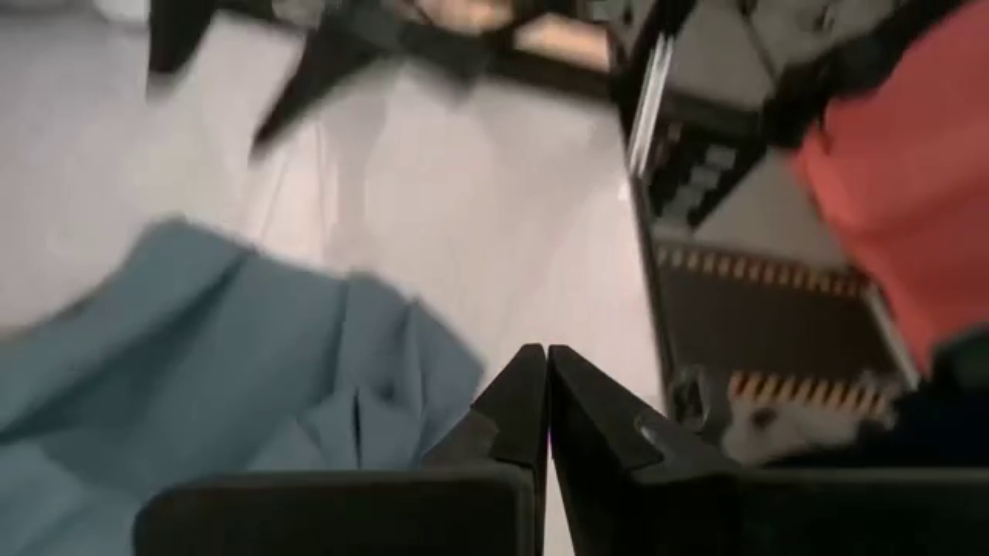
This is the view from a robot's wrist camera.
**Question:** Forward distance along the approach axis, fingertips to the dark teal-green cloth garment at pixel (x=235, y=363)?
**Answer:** 0.212 metres

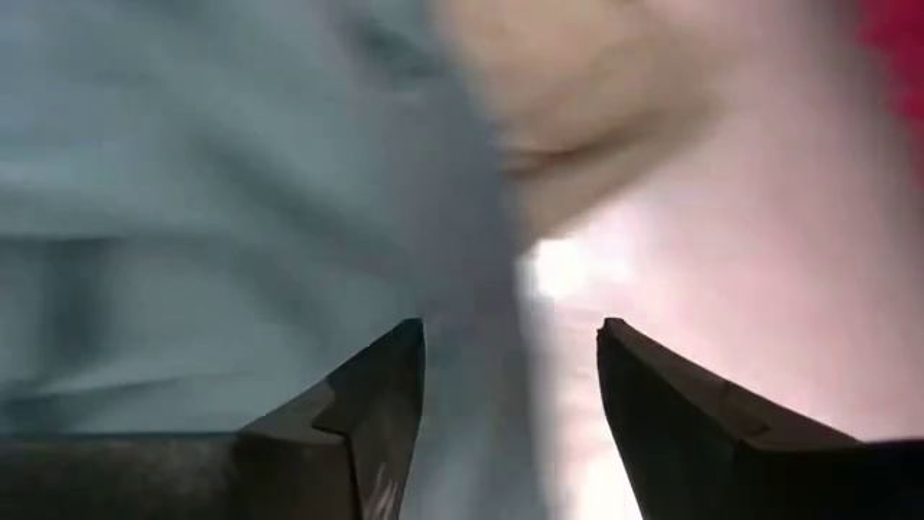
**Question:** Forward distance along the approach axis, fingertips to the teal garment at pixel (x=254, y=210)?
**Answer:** 0.086 metres

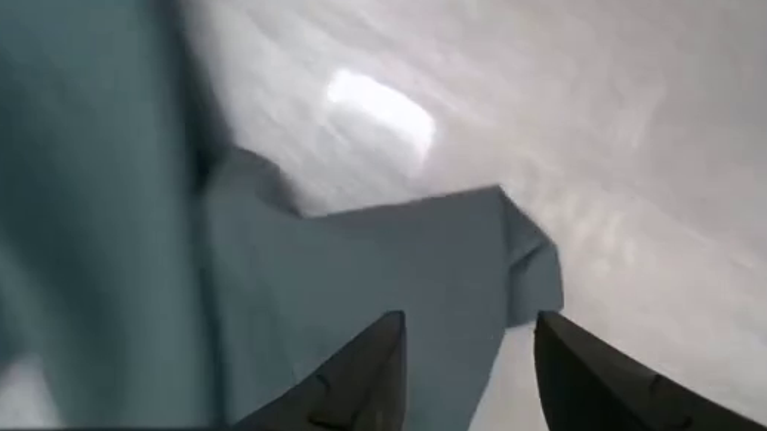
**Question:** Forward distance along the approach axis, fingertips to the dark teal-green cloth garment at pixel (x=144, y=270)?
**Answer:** 0.107 metres

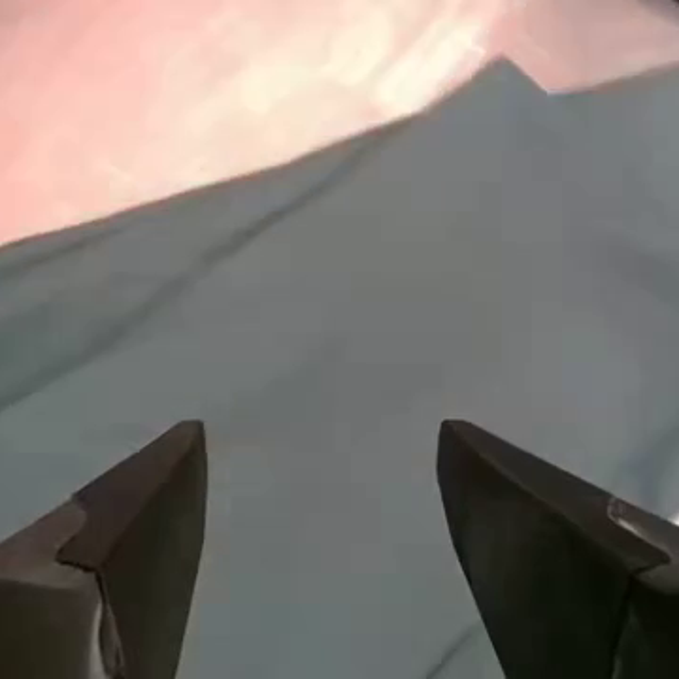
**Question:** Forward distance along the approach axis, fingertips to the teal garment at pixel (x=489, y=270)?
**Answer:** 0.188 metres

